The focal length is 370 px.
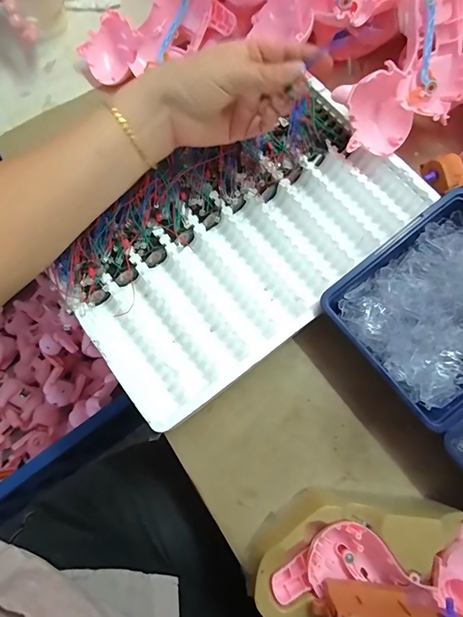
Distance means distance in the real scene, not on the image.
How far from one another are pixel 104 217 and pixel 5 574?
26.7 cm

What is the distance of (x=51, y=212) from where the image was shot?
0.27 meters

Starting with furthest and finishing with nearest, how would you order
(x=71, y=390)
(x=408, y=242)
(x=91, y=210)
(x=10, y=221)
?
(x=71, y=390), (x=408, y=242), (x=91, y=210), (x=10, y=221)

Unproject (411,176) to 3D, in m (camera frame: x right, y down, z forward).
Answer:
(0.180, -0.132, 0.370)

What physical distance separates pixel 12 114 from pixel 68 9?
16.6 cm

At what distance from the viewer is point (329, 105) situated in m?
0.40

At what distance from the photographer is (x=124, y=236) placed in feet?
1.14

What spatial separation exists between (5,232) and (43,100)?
0.907 ft

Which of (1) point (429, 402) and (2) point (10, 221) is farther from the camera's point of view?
(1) point (429, 402)

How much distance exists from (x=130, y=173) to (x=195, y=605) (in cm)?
38.7

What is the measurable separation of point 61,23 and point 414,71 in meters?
0.43

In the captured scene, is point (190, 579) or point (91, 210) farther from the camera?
point (190, 579)

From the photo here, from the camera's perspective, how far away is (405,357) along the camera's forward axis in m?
0.32

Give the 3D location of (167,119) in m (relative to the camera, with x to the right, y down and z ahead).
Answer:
(-0.050, -0.147, 0.288)

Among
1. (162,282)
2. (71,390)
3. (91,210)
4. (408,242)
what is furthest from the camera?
(71,390)

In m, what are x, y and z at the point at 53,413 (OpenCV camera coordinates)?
(-0.437, 0.259, 0.912)

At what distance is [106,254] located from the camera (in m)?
0.34

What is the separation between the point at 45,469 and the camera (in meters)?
0.59

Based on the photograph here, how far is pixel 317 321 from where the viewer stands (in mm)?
366

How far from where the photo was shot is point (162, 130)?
0.957 ft

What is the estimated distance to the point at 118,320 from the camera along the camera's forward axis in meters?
0.36

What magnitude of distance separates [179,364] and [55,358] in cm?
72.5
